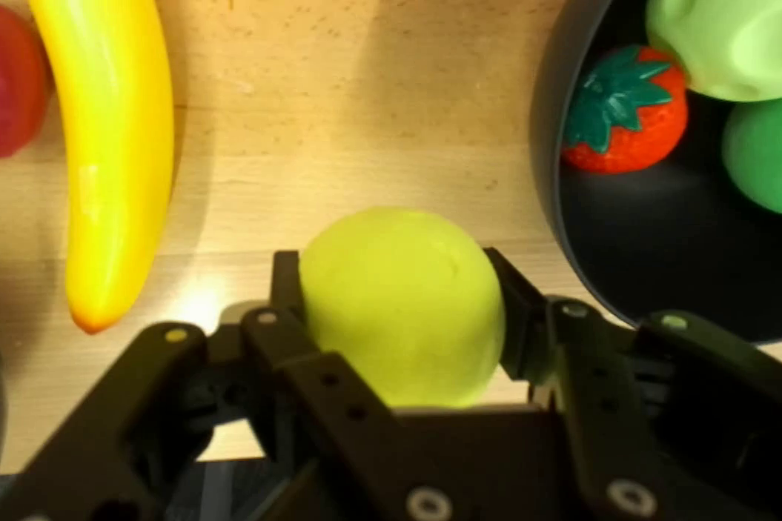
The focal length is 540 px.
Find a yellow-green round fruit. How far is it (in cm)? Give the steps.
Position in the image: (404, 319)
Edges: (305, 307), (503, 307)
Span in pixels = 503 - 305 = 198 px
Actual span ≈ 5.1 cm
Distance = focal length * actual span / span in pixels = 540 * 5.1 / 198 = 13.9 cm
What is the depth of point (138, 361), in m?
0.107
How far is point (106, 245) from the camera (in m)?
0.212
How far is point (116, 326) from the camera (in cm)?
27.3
